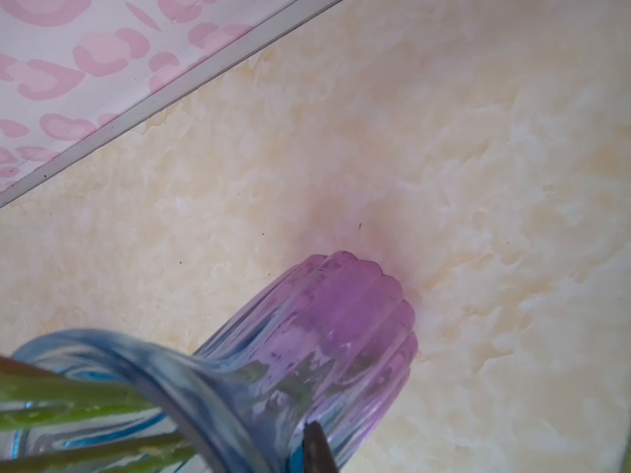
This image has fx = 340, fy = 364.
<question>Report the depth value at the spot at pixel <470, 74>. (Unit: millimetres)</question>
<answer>Approx. 254 millimetres</answer>
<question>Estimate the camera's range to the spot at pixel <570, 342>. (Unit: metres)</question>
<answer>Approx. 0.229 metres</answer>
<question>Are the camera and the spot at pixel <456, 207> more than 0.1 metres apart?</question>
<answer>Yes</answer>
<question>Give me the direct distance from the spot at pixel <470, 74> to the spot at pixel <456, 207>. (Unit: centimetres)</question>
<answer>Approx. 8.5 centimetres</answer>
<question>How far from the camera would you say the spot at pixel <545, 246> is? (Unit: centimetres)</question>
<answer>Approx. 23.5 centimetres</answer>
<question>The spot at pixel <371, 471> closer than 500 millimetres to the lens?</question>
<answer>Yes</answer>
